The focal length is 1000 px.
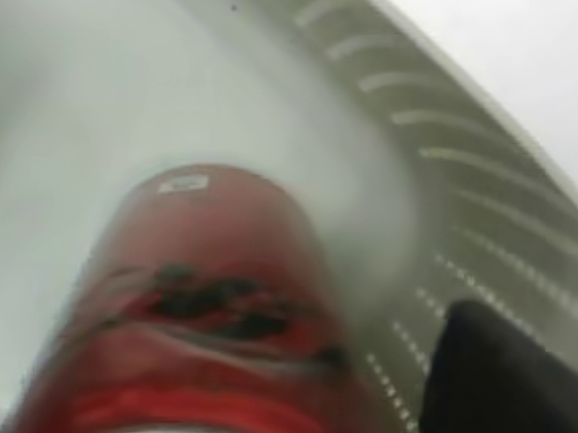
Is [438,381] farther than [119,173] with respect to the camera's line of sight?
No

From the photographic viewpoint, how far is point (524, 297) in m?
0.263

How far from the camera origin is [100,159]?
9.95 inches

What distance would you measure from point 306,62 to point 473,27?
41 mm

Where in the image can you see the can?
(206,344)

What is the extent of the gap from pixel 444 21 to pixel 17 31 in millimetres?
106

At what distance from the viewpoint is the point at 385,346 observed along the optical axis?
0.263 meters

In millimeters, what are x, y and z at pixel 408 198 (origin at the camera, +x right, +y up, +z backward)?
(30, 5, -257)

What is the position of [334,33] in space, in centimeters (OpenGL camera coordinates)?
(1.1, 4.5, -24.9)

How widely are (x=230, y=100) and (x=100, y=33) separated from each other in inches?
1.46

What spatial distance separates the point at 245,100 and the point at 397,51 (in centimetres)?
3.9

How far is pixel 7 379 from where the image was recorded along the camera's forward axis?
10.31 inches

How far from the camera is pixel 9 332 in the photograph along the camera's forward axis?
10.22 inches

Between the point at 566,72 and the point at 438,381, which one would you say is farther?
the point at 566,72

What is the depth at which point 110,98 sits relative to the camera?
250mm

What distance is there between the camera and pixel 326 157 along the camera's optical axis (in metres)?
0.255

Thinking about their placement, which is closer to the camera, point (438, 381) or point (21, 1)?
point (438, 381)

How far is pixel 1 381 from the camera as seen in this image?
0.859 ft
